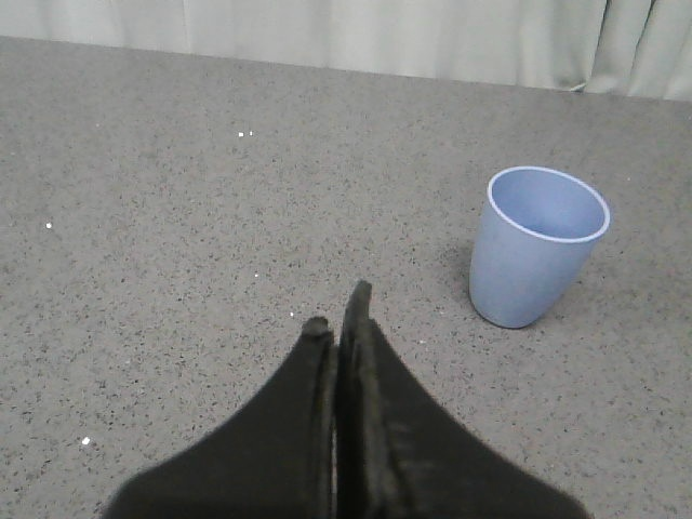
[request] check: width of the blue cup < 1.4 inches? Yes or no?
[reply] no
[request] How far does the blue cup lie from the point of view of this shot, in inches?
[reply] 15.6
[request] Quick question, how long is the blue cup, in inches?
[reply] 4.6
